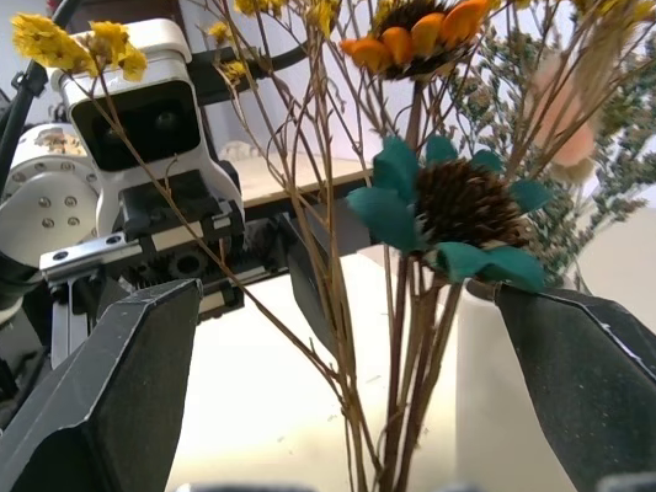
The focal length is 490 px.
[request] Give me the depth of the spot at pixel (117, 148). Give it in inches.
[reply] 7.1 inches.
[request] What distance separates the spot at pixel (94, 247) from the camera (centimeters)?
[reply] 17.5 centimeters.
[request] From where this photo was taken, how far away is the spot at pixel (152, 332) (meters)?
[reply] 0.074 meters.
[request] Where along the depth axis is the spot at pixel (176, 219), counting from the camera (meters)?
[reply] 0.184 meters.
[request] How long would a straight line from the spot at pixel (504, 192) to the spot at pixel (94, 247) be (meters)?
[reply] 0.142 meters.
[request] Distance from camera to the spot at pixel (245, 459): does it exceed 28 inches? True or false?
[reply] False.
